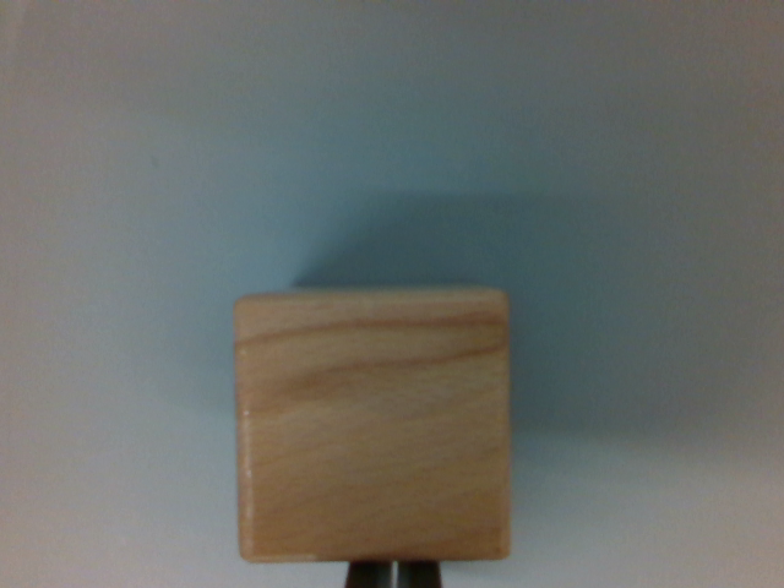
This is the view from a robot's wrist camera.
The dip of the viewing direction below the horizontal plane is 86°.
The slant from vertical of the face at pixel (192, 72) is 90°.
